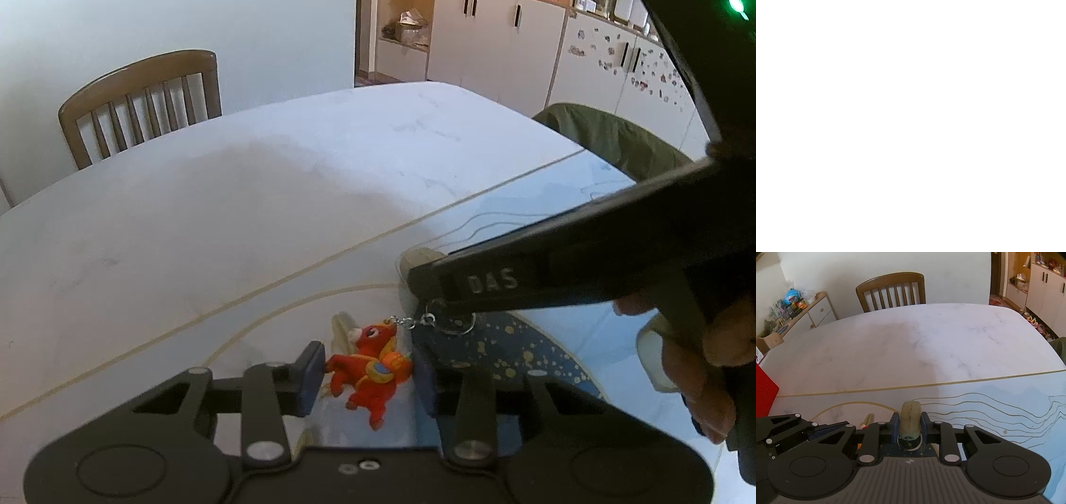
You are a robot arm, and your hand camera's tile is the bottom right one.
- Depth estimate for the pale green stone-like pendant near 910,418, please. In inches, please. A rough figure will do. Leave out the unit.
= 5
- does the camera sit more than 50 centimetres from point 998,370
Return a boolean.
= false
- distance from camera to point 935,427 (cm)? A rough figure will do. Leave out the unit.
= 10
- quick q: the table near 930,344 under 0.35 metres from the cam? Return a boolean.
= true
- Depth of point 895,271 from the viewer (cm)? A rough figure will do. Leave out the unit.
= 80
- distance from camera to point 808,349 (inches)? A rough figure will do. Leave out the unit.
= 14
